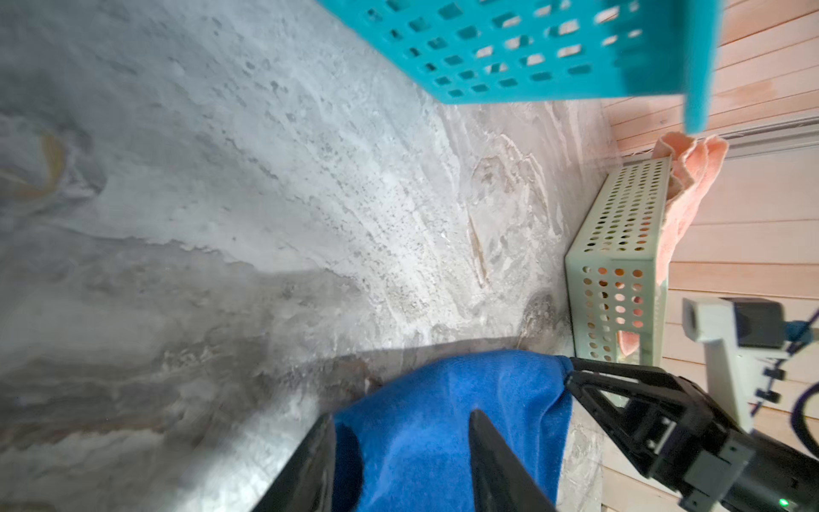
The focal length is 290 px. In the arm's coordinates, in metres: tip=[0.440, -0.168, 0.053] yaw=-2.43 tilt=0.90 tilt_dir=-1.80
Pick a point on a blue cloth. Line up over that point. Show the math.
Blue cloth: pixel (408, 425)
Where the gripper would land: (334, 394)
Offset right in the picture: about 0.025 m
Offset up in the picture: about -0.015 m
Picture right, in the arm's axes = (cos(yaw), sin(yaw)) = (cos(-2.43), sin(-2.43)) = (-0.757, -0.653)
Picture up, in the arm's axes = (-sin(yaw), cos(yaw)) = (0.653, -0.757)
Move = offset right * picture right + offset up * picture up = 0.025 * (-0.757, -0.653) + (-0.015) * (0.653, -0.757) = (-0.029, -0.005) m
Target = tip + move = (0.440, -0.168) + (-0.029, -0.005) = (0.411, -0.173) m
Distance to move = sqrt((-0.029)^2 + (-0.005)^2) = 0.029 m
Lined up before moving (within 0.02 m)? 0.029 >= 0.02, so no
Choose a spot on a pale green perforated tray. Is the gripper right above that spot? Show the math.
Pale green perforated tray: pixel (615, 295)
Where the gripper would land: (334, 394)
Offset right in the picture: about 0.325 m
Offset up in the picture: about 0.020 m
Picture right, in the arm's axes = (cos(yaw), sin(yaw)) = (cos(-2.43), sin(-2.43)) = (-0.757, -0.653)
Picture up, in the arm's axes = (-sin(yaw), cos(yaw)) = (0.653, -0.757)
Move = offset right * picture right + offset up * picture up = 0.325 * (-0.757, -0.653) + 0.020 * (0.653, -0.757) = (-0.233, -0.227) m
Target = tip + move = (0.440, -0.168) + (-0.233, -0.227) = (0.207, -0.395) m
Distance to move = sqrt((-0.233)^2 + (-0.227)^2) = 0.325 m
Lined up (within 0.02 m)? 0.325 >= 0.02, so no
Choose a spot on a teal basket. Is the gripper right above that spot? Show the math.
Teal basket: pixel (490, 50)
Where the gripper would land: (334, 394)
Offset right in the picture: about 0.031 m
Offset up in the picture: about 0.124 m
Picture right, in the arm's axes = (cos(yaw), sin(yaw)) = (cos(-2.43), sin(-2.43)) = (-0.757, -0.653)
Picture up, in the arm's axes = (-sin(yaw), cos(yaw)) = (0.653, -0.757)
Move = offset right * picture right + offset up * picture up = 0.031 * (-0.757, -0.653) + 0.124 * (0.653, -0.757) = (0.058, -0.114) m
Target = tip + move = (0.440, -0.168) + (0.058, -0.114) = (0.498, -0.282) m
Distance to move = sqrt(0.058^2 + (-0.114)^2) = 0.128 m
Lined up (within 0.02 m)? 0.128 >= 0.02, so no
